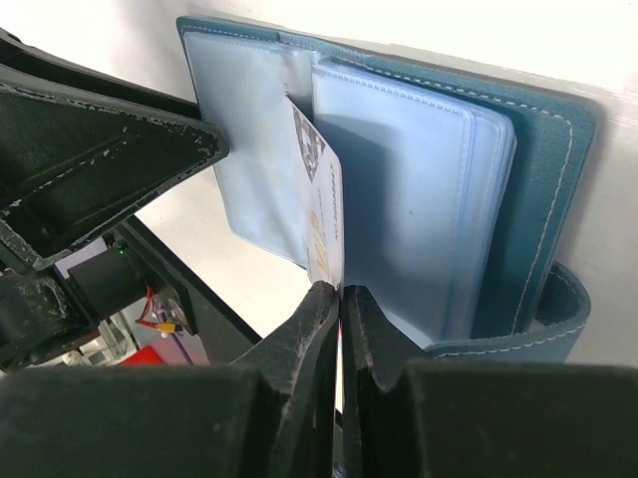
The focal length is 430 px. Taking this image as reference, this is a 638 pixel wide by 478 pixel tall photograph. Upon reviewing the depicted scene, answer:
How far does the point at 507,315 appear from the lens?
0.11 metres

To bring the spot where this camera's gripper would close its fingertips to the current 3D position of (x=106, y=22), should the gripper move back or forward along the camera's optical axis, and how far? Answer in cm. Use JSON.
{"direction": "forward", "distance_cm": 9.9}

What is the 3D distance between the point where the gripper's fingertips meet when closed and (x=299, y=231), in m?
0.04

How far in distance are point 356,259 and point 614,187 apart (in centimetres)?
7.7

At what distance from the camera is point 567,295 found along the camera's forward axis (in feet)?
0.33

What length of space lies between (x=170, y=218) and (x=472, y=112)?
28.2 centimetres

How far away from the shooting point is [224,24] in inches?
6.18

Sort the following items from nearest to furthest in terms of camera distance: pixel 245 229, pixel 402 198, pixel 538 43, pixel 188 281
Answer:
1. pixel 538 43
2. pixel 402 198
3. pixel 245 229
4. pixel 188 281

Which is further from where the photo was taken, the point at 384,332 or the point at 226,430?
the point at 384,332

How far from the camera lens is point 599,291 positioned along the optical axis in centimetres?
9.9

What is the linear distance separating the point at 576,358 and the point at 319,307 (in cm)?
7.2

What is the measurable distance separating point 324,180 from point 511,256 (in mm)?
57

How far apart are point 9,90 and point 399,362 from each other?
0.477ft

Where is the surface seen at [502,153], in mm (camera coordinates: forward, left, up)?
(89, -39, 18)

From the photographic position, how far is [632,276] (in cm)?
9.2

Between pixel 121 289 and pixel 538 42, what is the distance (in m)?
0.44

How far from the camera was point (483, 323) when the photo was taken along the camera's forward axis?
11.9 centimetres

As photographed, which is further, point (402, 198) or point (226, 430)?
point (402, 198)

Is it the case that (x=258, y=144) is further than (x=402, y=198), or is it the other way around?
(x=258, y=144)

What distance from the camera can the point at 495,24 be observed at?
8.9cm

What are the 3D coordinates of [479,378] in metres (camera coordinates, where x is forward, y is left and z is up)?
(0.032, -0.012, -0.011)

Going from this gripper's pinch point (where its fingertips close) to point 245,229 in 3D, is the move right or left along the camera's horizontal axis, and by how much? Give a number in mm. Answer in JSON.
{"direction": "left", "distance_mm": 42}

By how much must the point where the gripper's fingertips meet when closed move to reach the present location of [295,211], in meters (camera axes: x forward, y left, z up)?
(0.020, 0.017, 0.028)

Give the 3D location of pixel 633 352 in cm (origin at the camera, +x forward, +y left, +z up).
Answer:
(10.0, -7.7, -2.8)

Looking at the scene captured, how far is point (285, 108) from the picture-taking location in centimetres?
14.6

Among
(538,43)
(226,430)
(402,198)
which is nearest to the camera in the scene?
(226,430)

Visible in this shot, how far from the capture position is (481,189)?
0.316 ft
